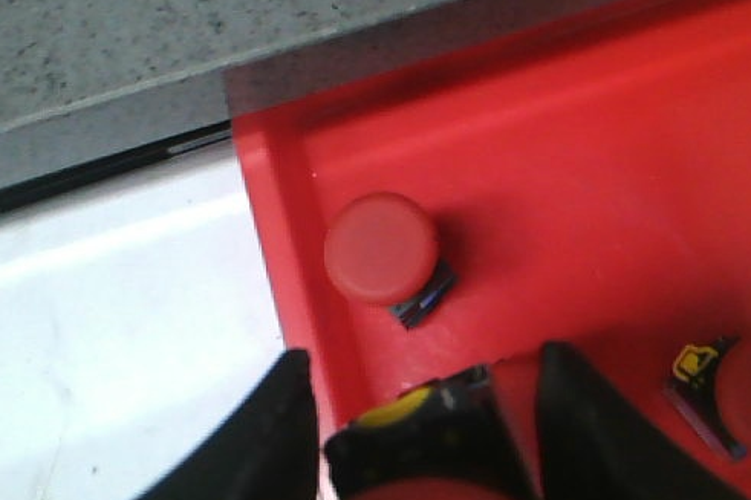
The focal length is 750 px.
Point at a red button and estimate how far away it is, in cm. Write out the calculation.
Position in the image: (383, 240)
Endpoints: (325, 249), (438, 249)
Size in pixels = 438 - 325 = 113 px
Physical size ≈ 3.7 cm
Distance from the camera = focal length · physical size / size in pixels = 750 · 3.7 / 113 = 24.6 cm
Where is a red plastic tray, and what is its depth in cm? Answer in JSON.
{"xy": [675, 167], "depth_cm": 32.5}
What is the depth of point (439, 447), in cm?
11.8
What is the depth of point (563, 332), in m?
0.308
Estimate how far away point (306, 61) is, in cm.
26.3
